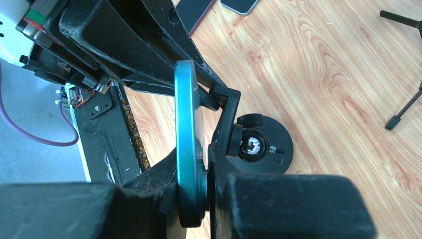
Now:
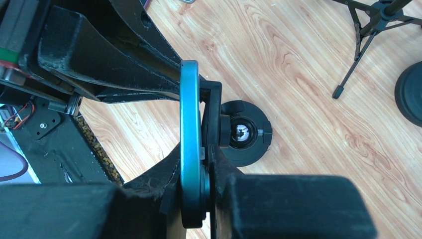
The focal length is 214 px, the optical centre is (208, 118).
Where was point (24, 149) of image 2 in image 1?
[79, 126]
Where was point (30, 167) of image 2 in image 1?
[79, 141]
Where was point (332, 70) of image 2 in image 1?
[388, 98]
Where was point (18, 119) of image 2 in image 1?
[81, 100]
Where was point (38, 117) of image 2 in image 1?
[95, 100]
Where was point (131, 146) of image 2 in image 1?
[165, 140]
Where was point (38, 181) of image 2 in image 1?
[83, 155]
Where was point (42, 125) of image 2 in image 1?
[96, 108]
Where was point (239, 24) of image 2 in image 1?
[290, 39]
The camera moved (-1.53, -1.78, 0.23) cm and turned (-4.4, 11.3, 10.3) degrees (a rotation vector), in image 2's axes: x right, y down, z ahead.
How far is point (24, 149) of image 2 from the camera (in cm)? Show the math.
Same point in image 1: (79, 126)
Lens distortion: small
Corrected for the turn = (79, 126) rotated by (4.4, -11.3, -10.3) degrees = (17, 140)
Disparity in y = 140 − 149 = -9 px, too small to triangulate
Estimated depth ≈ 41.8 cm
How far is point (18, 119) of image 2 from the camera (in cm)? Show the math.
Same point in image 1: (81, 100)
Lens distortion: small
Corrected for the turn = (81, 100) rotated by (4.4, -11.3, -10.3) degrees = (11, 110)
Disparity in y = 110 − 119 = -9 px, too small to triangulate
Estimated depth ≈ 42.7 cm
